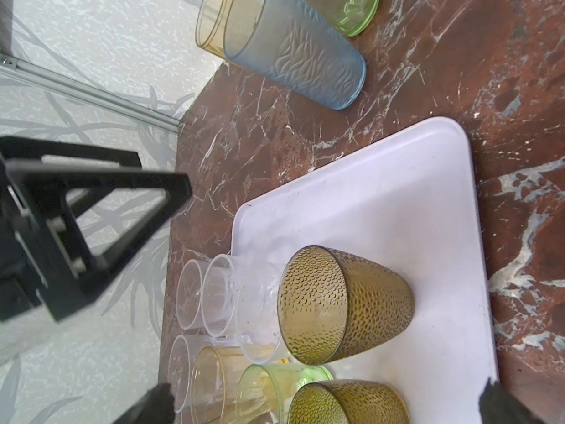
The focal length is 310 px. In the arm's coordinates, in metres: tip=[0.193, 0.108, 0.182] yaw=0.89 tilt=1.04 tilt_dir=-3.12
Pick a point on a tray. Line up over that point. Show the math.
Tray: pixel (387, 206)
Spot straight below the gripper: (511, 347)
Offset right in the picture: about -0.092 m
Offset up in the picture: about 0.115 m
Picture right, in the arm's axes = (cos(yaw), sin(yaw)) = (cos(0.89), sin(0.89)) = (0.629, 0.777)
Picture up, in the arm's axes = (-sin(yaw), cos(yaw)) = (-0.777, 0.629)
Move = offset right * picture right + offset up * picture up = -0.092 * (0.629, 0.777) + 0.115 * (-0.777, 0.629) = (-0.147, 0.001) m
Goal = tip + move = (0.193, 0.108) + (-0.147, 0.001) = (0.046, 0.109) m
Distance to move = sqrt((-0.147)^2 + 0.001^2) = 0.147 m
Already lined up (within 0.02 m)? 0.147 >= 0.02, so no
